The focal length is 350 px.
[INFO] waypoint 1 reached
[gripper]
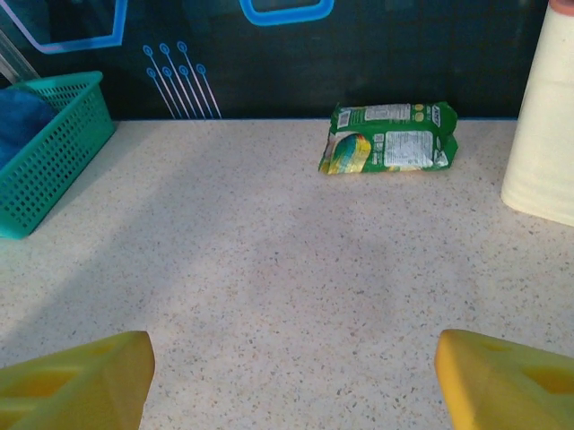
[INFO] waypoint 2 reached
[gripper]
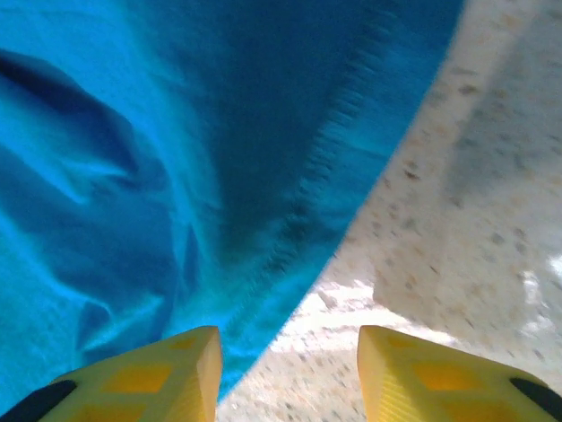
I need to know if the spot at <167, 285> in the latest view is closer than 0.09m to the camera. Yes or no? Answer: no
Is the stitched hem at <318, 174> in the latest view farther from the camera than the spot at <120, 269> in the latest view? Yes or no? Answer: no
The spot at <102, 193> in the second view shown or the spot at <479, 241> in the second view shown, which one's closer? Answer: the spot at <479, 241> in the second view shown
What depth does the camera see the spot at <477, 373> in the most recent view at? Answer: 0.064m
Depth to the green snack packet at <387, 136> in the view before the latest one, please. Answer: 0.457m
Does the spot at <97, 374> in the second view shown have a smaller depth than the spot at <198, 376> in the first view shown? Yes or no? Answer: yes
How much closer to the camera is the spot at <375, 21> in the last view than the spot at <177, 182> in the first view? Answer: 0.469m
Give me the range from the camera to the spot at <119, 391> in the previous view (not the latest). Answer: 0.078m
